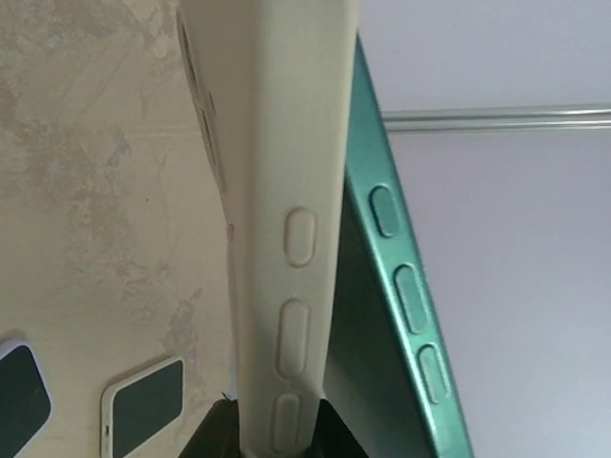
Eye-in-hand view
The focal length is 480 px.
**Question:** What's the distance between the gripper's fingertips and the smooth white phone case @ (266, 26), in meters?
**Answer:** 0.073 meters

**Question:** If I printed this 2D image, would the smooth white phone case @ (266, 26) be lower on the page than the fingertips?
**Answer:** no

